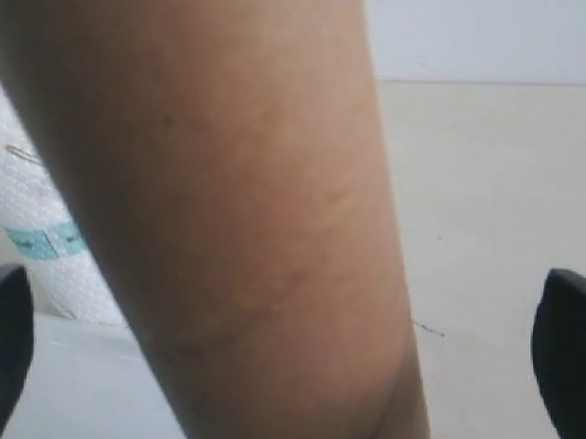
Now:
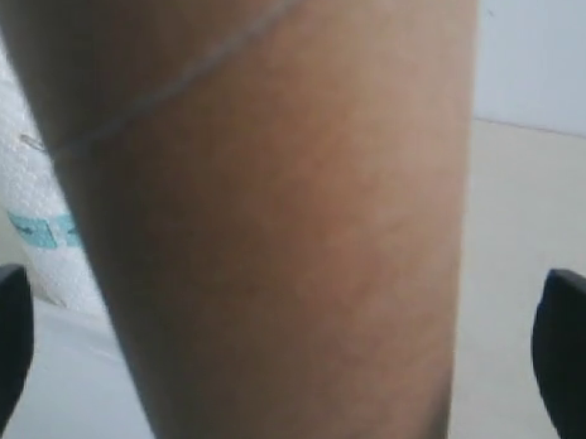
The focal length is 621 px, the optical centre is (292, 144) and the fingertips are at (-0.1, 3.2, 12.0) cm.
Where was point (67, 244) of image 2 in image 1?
[68, 252]
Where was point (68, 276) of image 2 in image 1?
[74, 286]
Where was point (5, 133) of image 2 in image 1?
out of view
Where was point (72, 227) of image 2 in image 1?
[71, 232]
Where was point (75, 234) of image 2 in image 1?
[76, 240]
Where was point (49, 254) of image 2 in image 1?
[52, 265]
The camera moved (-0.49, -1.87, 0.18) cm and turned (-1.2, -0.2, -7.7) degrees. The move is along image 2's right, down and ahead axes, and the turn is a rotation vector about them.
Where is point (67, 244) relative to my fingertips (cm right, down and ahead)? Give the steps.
Match in image 1: (68, 252)
Lens distortion: small
Corrected for the turn = (68, 252) rotated by (1.2, 0.2, 7.7) degrees = (60, 208)
Parallax in y = 208 - 244 = -36 px
Pixels from centre = 208 - 144 = 64 px
Depth = (focal length × move down - pixels from centre × move ahead) / parallax = (621 × (-1.87) - 64 × 0.18) / (-36) = (-1161.27 - 11.52) / (-36) = -1172.79 / (-36) = 32.6 cm
Right of the camera = (x - centre x) × depth / focal length = (67 - 292) × 32.6 / 621 = -11.8 cm
Down from the camera = (y - centre y) × depth / focal length = (244 - 144) × 32.6 / 621 = 5.2 cm
Offset = (right, down, depth) - fingertips = (-11.8, 5.2, 32.6) - (-0.1, 3.2, 12.0) = (-11.7, 2.0, 20.6) cm
If I closed now, would that point be between the fingertips? no
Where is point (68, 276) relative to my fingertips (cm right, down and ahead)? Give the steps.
Match in image 1: (74, 286)
Lens distortion: small
Corrected for the turn = (74, 286) rotated by (1.2, 0.2, 7.7) degrees = (61, 242)
Parallax in y = 242 - 276 = -34 px
Pixels from centre = 242 - 144 = 98 px
Depth = (focal length × move down - pixels from centre × move ahead) / parallax = (621 × (-1.87) - 98 × 0.18) / (-34) = (-1161.27 - 17.64) / (-34) = -1178.91 / (-34) = 34.7 cm
Right of the camera = (x - centre x) × depth / focal length = (68 - 292) × 34.7 / 621 = -12.5 cm
Down from the camera = (y - centre y) × depth / focal length = (276 - 144) × 34.7 / 621 = 7.4 cm
Offset = (right, down, depth) - fingertips = (-12.5, 7.4, 34.7) - (-0.1, 3.2, 12.0) = (-12.4, 4.2, 22.7) cm
If I closed now, would that point be between the fingertips? no
